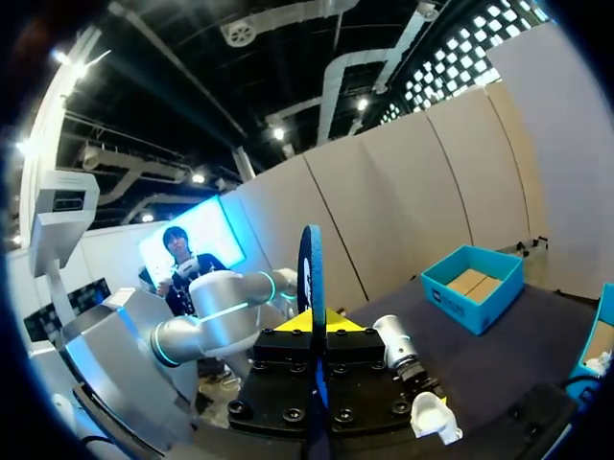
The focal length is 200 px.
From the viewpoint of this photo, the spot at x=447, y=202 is 1.84 metres away.
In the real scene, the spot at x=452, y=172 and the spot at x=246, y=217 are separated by 2.27 metres, point to point.
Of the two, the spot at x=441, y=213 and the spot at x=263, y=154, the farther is the spot at x=263, y=154.
